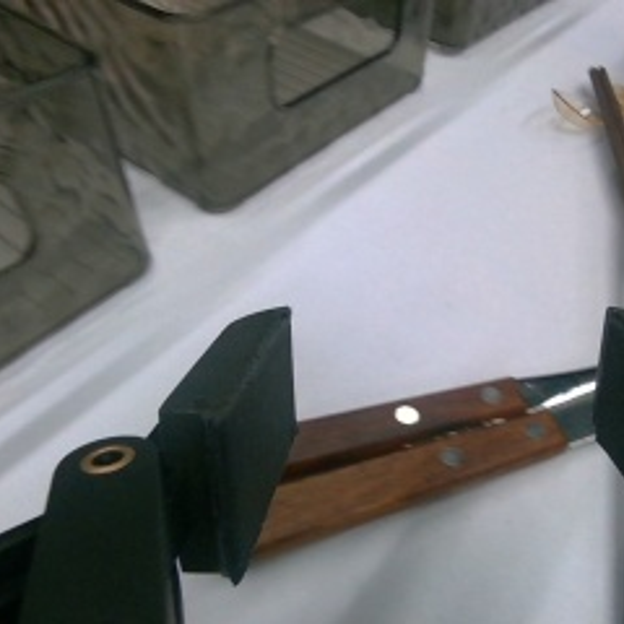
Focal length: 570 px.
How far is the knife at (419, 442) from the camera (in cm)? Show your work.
Actual span ≈ 2.8 cm
Edges: (405, 401), (436, 492)
Span in the image = √((436 - 405)² + (492 - 401)²) = 96 px
Distance = focal length · actual span / span in the image = 570 · 2.8 / 96 = 16.6 cm
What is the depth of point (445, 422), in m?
0.163
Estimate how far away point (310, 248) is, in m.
0.219
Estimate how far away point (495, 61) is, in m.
0.334
